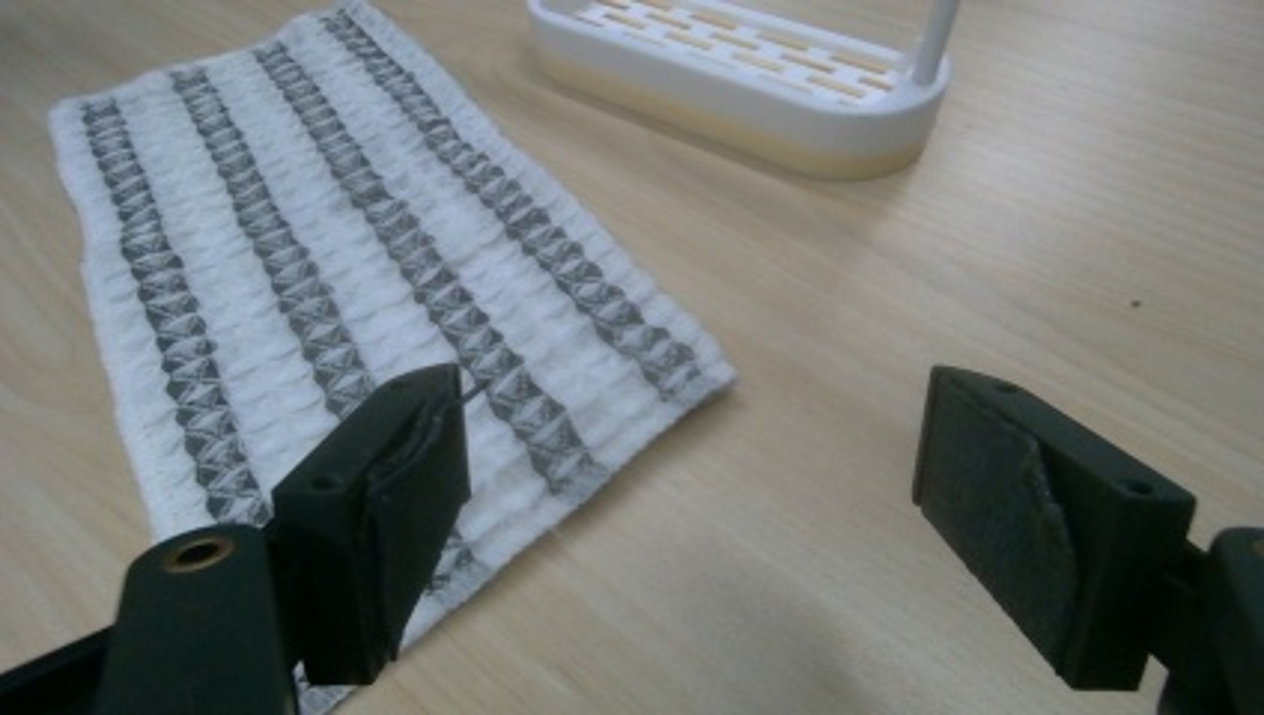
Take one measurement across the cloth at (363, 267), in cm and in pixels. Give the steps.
Physical size ≈ 15.3 cm
Edge pixels: (133, 457), (511, 147)
Size in the image = √((511 - 133)² + (457 - 147)²) = 489 px
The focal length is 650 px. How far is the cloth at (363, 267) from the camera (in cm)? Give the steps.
Distance = focal length · physical size / size in the image = 650 · 15.3 / 489 = 20.3 cm
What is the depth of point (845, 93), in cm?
22.9
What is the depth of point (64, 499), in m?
0.16
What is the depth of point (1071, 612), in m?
0.07
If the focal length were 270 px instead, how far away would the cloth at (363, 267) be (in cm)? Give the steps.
Distance = focal length · physical size / size in the image = 270 · 15.3 / 489 = 8.4 cm
